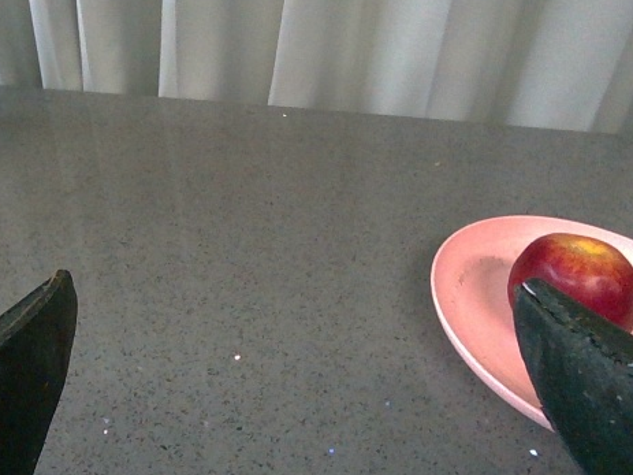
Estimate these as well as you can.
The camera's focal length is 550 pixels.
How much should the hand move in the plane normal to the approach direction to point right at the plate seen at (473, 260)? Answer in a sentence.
It's 191 millimetres to the right and 222 millimetres down in the gripper's frame.
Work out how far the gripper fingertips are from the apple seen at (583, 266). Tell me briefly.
345 millimetres from the fingertips.
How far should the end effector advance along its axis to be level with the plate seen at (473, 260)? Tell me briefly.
Something like 288 millimetres.
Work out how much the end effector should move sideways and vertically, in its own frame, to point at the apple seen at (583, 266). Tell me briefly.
It's 222 millimetres to the right and 163 millimetres down.
